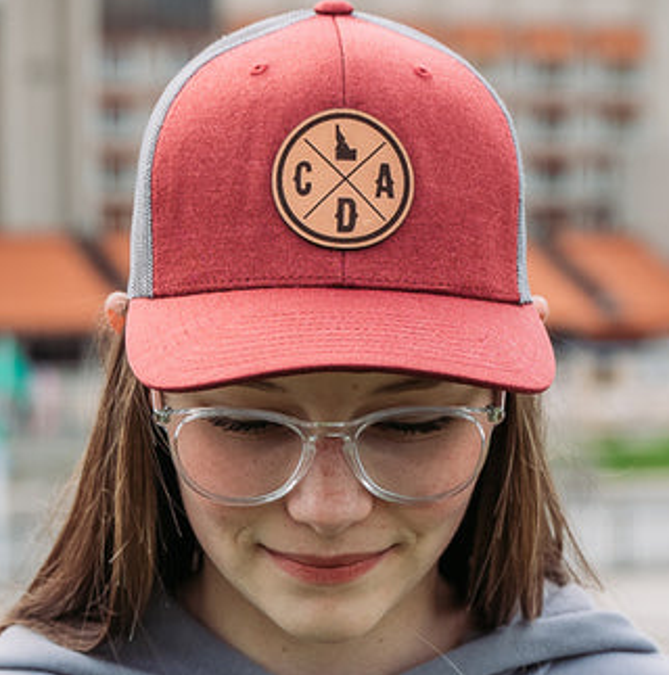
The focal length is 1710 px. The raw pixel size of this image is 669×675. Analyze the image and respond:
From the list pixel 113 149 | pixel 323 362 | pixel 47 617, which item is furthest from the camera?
pixel 113 149

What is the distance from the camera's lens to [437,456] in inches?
68.8

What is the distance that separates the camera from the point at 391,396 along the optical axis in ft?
5.68

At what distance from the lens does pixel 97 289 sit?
47.0m

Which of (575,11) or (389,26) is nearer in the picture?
(389,26)

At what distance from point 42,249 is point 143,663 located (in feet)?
160

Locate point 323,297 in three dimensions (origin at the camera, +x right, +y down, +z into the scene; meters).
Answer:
(-0.01, -0.04, 1.70)

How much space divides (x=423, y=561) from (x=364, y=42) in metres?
0.54

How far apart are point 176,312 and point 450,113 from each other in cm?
34

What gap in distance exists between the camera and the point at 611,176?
5770 cm

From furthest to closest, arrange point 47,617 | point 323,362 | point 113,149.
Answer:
1. point 113,149
2. point 47,617
3. point 323,362

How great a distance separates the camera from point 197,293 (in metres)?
1.76

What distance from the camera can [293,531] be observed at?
1721mm

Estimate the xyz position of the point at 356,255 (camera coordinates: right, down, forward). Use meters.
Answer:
(0.02, -0.08, 1.71)

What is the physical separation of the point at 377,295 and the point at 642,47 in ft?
189

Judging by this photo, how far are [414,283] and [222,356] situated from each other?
0.68 ft

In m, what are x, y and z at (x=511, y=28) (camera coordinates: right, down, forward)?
(5.69, -9.95, 55.89)

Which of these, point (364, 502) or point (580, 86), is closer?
point (364, 502)

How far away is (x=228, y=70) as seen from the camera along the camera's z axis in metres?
1.77

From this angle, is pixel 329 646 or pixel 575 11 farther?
pixel 575 11

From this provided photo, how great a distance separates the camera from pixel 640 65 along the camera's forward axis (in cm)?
5748

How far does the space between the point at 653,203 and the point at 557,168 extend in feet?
11.5

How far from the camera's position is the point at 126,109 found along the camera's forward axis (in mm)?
52939
